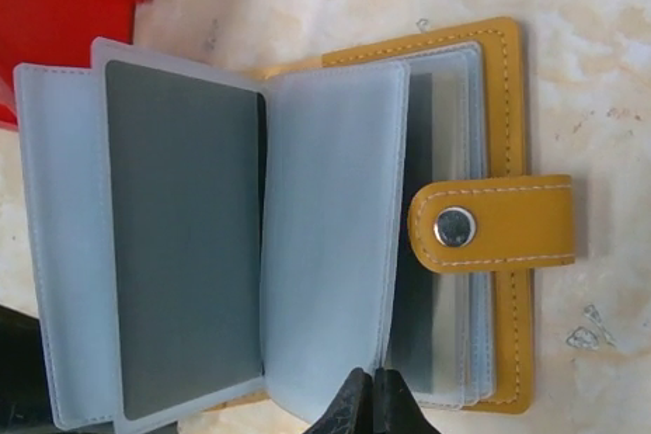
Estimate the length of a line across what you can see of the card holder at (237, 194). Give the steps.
Real size ≈ 12.3 cm
Edge pixels: (32, 244), (570, 206)
Apparent size = √((570 - 32)² + (244 - 206)²) = 539 px
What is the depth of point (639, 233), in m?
0.148
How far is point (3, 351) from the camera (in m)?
0.186
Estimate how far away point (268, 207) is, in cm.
16.9
